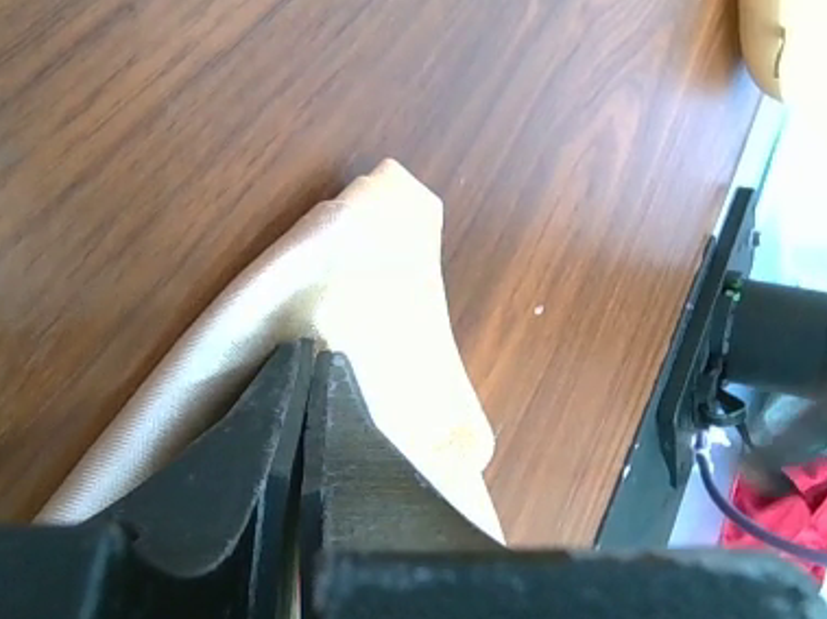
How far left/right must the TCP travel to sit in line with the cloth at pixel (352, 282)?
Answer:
Right 0.007 m.
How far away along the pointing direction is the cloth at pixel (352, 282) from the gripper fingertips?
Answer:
0.016 m.
